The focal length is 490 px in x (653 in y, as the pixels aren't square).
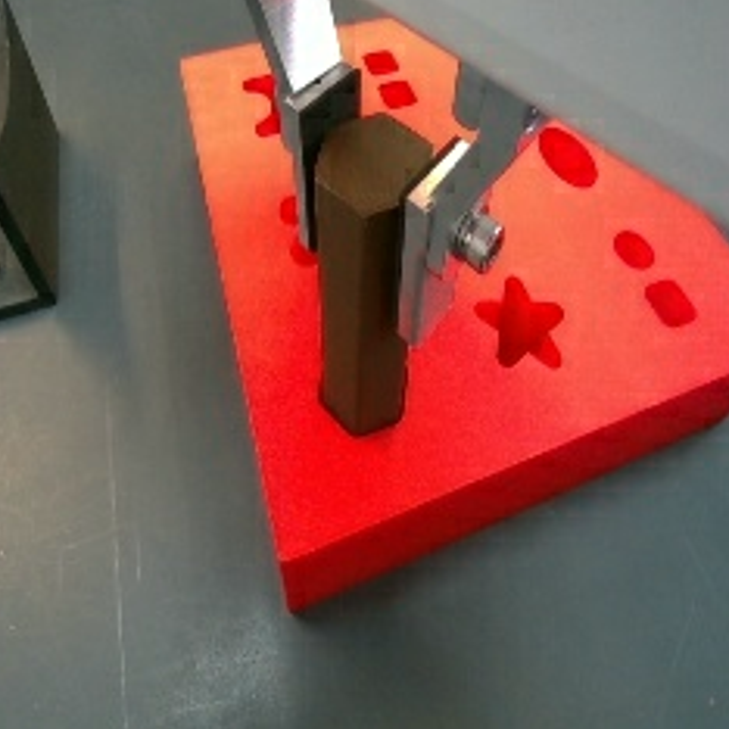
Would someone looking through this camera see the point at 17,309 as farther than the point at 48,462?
Yes

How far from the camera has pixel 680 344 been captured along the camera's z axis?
206 millimetres

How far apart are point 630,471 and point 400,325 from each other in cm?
15.9

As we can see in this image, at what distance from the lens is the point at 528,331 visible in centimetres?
21.9

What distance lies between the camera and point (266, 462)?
0.556ft

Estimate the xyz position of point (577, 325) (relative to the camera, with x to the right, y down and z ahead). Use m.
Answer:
(0.089, -0.012, 0.206)

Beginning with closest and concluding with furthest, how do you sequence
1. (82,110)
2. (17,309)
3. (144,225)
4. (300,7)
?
(300,7), (17,309), (144,225), (82,110)

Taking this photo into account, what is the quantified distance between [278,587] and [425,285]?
4.83 inches

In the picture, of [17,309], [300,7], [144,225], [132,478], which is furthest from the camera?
[144,225]

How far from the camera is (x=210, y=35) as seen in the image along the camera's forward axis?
0.373 m

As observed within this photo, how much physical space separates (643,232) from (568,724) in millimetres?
167

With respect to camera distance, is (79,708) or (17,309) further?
(17,309)

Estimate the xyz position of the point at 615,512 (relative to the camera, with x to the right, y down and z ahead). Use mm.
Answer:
(114, 51, 224)

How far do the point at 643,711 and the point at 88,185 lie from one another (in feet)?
1.143

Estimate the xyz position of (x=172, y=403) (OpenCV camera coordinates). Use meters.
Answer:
(-0.093, 0.014, 0.232)

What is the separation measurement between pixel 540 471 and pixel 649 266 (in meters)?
0.099

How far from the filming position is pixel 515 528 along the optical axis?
0.714ft

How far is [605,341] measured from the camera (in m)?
0.204

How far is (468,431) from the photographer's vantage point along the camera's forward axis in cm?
18.1

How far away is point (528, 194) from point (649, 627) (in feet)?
0.503

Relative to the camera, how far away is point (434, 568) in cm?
20.7

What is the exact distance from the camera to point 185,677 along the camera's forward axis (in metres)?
0.181

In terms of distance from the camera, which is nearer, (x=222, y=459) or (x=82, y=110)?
(x=222, y=459)
